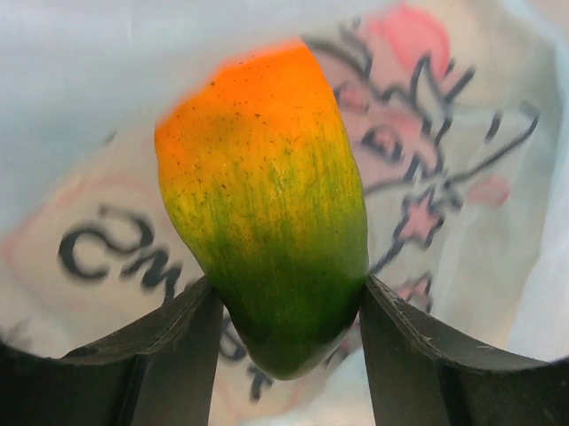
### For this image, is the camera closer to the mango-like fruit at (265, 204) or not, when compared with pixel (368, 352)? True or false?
True.

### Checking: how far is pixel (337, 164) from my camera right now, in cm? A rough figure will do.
11

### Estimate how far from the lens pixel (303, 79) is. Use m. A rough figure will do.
0.11

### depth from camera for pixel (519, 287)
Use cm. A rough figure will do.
21

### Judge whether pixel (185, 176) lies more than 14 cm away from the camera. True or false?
False.

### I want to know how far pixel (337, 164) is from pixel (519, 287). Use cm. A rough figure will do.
17

